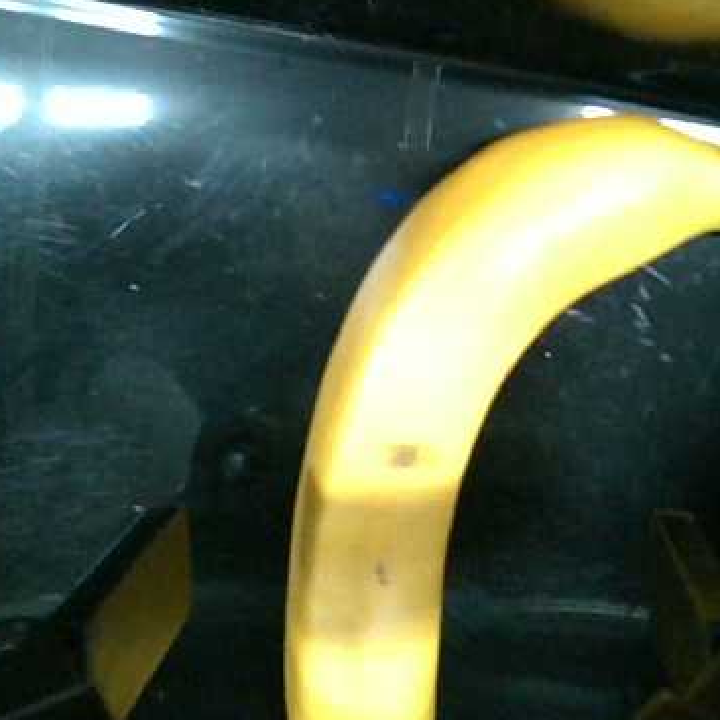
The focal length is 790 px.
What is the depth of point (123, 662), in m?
0.123
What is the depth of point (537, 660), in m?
0.211
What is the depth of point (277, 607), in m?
0.204
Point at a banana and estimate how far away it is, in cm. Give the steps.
Location: (424, 434)
Endpoints: (285, 649), (681, 133)
Size in pixels = sqrt((681 - 285)**2 + (649 - 133)**2) = 650 px
Actual size ~ 14.2 cm
Distance from the camera = focal length * actual size / size in pixels = 790 * 14.2 / 650 = 17.3 cm
